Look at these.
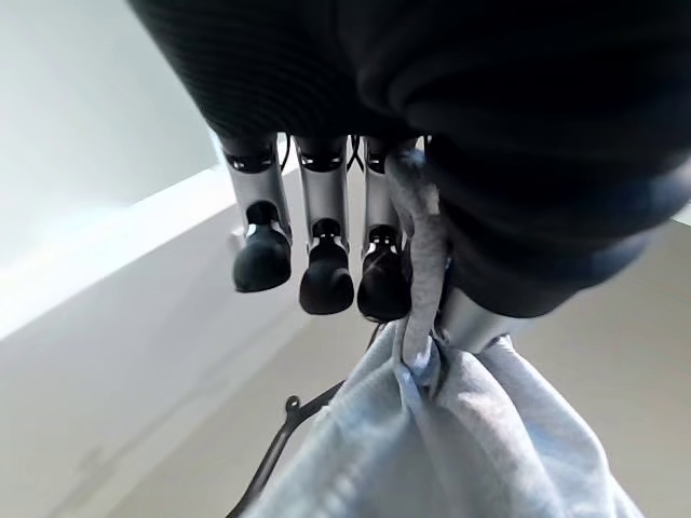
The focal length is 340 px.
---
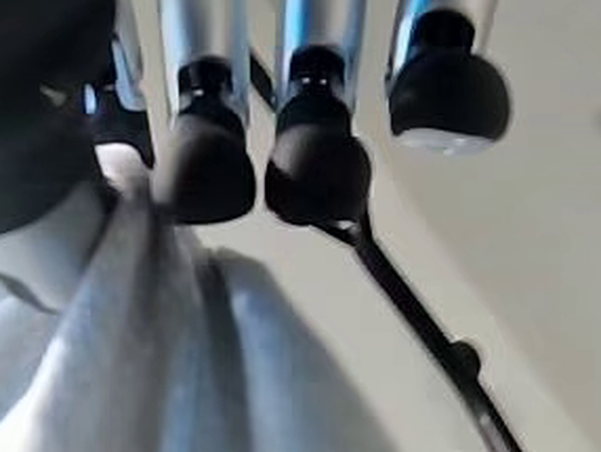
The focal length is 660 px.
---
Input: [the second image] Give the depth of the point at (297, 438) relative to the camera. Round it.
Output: 9 cm
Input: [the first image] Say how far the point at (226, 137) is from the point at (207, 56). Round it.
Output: 3 cm
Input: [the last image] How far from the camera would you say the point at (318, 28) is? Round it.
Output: 13 cm
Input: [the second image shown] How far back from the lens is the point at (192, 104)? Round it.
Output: 13 cm
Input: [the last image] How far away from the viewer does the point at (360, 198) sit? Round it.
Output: 13 cm
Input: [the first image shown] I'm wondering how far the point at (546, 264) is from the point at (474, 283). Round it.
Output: 2 cm
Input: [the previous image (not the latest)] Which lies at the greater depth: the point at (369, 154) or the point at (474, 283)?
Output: the point at (369, 154)
